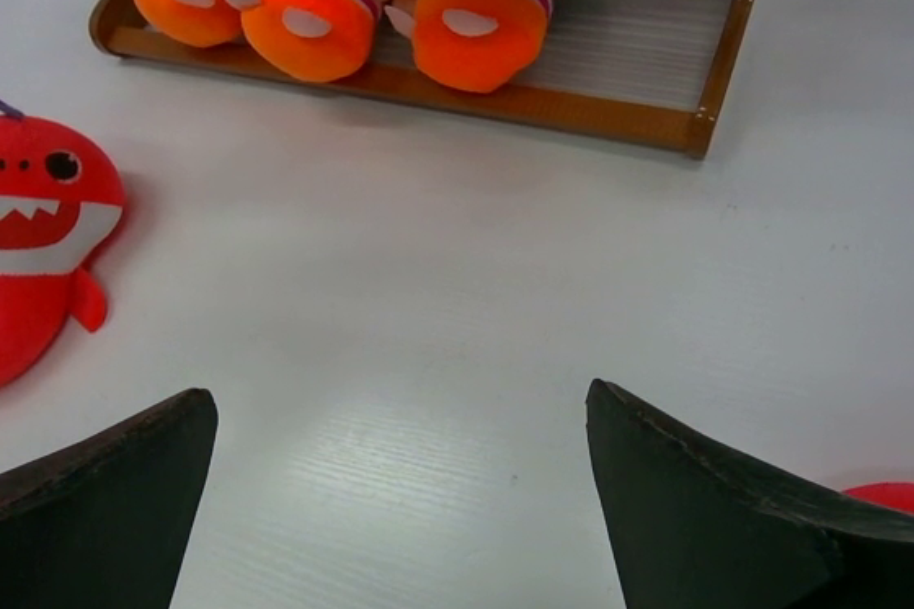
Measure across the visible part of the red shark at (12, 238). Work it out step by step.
Real size: about 18.6 cm
Opposite edges: (1, 386), (22, 113)
Size in pixels = sqrt((22 - 1)^2 + (386 - 113)^2) = 274 px
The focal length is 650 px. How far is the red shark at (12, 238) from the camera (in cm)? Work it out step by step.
Distance = focal length * real size / size in pixels = 650 * 18.6 / 274 = 44.1 cm
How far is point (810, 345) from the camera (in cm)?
32.8
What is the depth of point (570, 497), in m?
0.33
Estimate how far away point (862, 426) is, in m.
0.31
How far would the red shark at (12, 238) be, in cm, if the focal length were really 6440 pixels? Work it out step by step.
Distance = focal length * real size / size in pixels = 6440 * 18.6 / 274 = 437.2 cm
